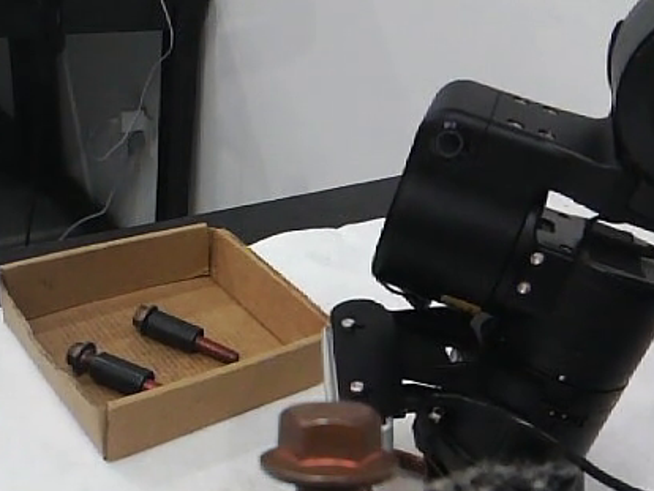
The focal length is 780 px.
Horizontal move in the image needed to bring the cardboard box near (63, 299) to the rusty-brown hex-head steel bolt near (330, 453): right.
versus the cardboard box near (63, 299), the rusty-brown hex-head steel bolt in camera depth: closer
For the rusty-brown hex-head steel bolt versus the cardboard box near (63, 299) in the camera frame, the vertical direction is down.
